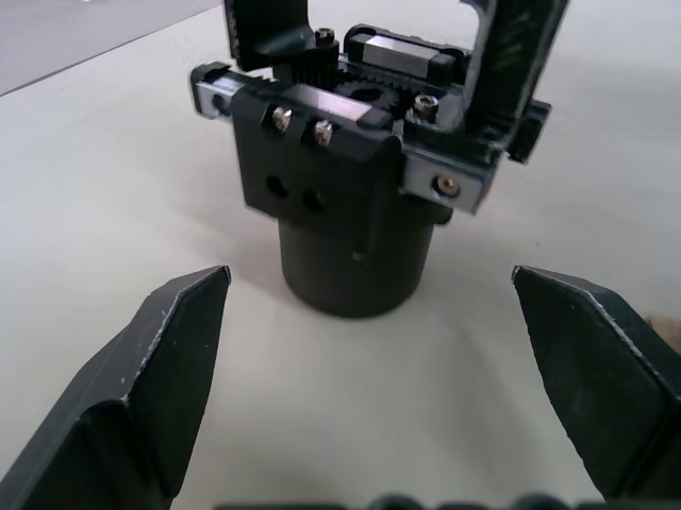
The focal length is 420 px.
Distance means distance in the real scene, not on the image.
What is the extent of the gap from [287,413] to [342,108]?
0.071m

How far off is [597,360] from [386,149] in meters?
0.051

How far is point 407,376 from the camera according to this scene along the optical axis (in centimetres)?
10.9

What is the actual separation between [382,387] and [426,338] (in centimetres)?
2.0

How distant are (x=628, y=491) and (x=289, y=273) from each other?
0.090 metres

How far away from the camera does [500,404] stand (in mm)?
102

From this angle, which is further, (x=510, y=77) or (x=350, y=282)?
(x=350, y=282)

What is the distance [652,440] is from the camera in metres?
0.060

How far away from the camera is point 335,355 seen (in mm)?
114

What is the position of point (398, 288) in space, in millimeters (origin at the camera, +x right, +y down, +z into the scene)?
(17, 10, 117)

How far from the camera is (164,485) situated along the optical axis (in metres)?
0.066

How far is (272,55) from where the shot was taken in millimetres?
96

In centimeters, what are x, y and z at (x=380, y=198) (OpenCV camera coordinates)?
(0.8, -1.1, 8.2)

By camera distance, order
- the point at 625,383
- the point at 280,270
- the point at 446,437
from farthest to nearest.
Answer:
the point at 280,270, the point at 446,437, the point at 625,383

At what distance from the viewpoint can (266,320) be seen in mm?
121

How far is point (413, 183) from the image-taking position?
0.081 metres

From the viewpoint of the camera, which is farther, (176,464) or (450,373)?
(450,373)

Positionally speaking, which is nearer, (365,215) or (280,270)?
(365,215)

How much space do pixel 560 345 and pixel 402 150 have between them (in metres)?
0.049

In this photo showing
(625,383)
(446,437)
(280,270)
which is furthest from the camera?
(280,270)

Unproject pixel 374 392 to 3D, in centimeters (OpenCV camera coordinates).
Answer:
(0.9, 3.6, 10.6)

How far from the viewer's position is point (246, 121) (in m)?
0.082
